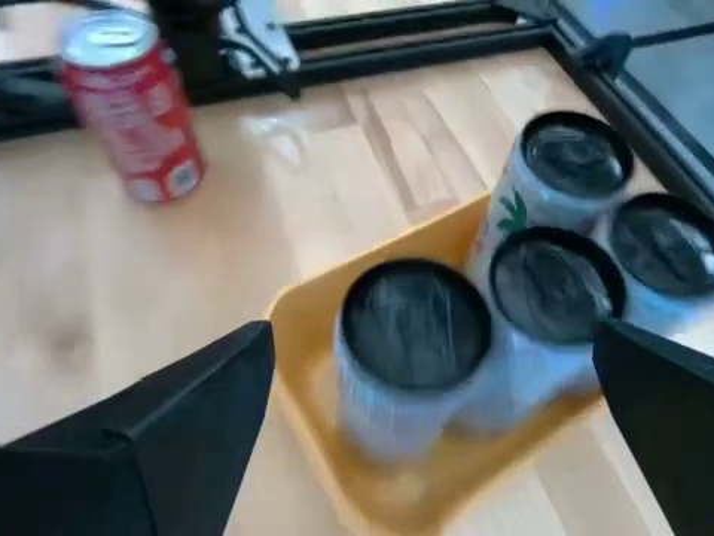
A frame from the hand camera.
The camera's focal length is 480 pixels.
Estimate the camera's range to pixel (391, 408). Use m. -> approx. 0.183 meters
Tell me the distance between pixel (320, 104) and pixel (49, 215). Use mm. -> approx. 238 millimeters
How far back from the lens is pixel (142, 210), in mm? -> approx. 382 millimeters
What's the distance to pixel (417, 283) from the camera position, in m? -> approx. 0.184 meters
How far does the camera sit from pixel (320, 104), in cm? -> approx. 45.3 centimeters
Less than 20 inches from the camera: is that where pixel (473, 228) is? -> yes
